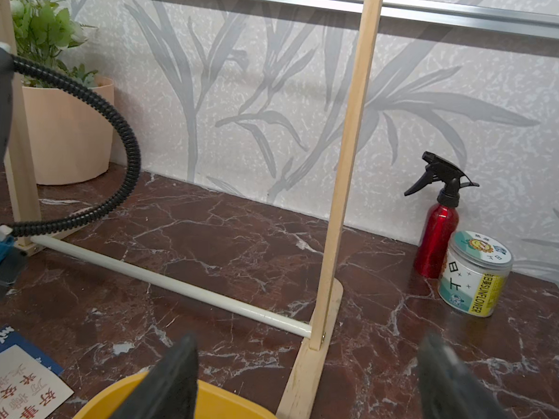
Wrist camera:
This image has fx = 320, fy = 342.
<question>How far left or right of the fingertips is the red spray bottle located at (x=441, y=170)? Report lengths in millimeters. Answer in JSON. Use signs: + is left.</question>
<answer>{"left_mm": -201}</answer>
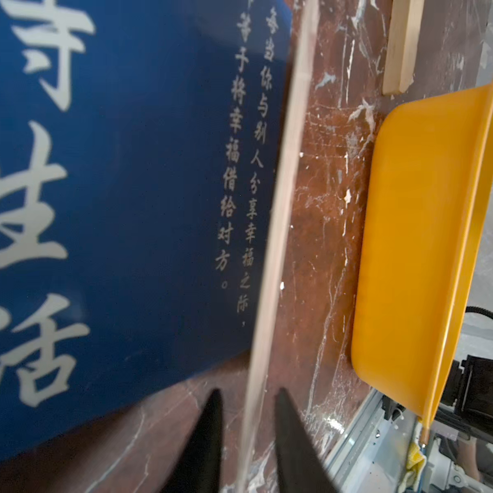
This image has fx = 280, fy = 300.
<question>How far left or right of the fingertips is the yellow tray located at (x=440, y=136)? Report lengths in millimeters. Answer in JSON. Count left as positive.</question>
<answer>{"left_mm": -116}</answer>
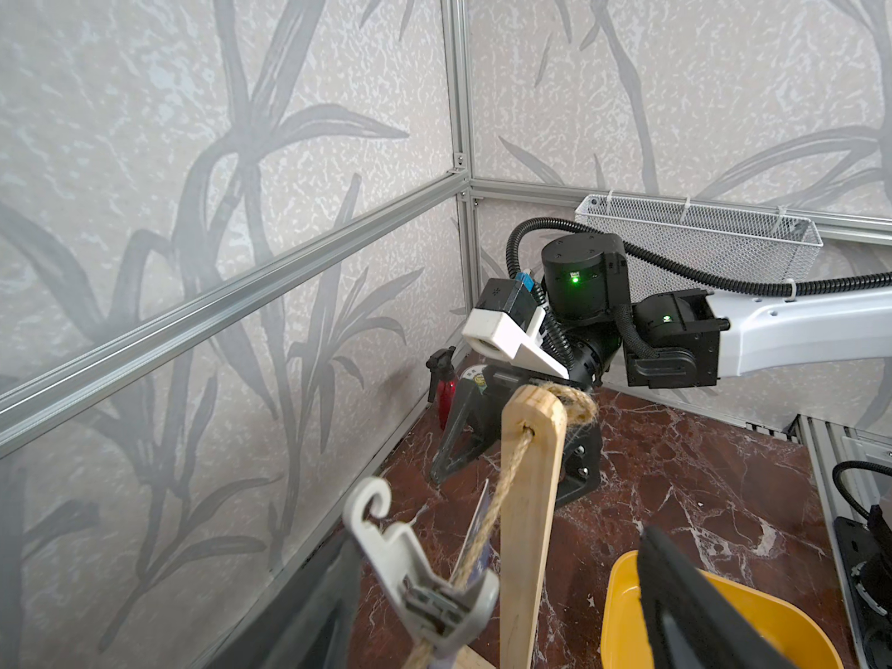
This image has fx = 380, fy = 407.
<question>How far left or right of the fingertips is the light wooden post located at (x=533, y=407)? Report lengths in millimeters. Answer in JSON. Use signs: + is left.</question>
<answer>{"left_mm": -15}</answer>
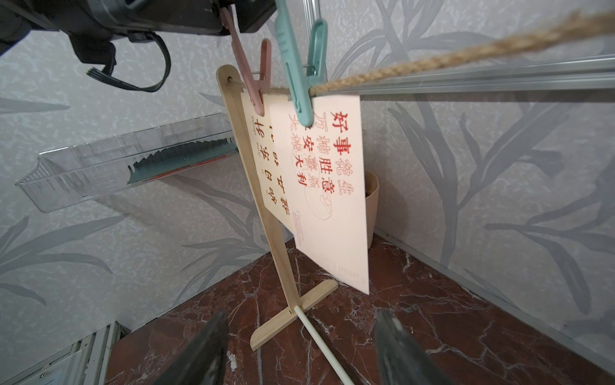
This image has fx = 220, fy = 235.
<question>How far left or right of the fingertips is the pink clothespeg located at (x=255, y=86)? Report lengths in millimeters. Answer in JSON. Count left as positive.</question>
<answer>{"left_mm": 44}</answer>
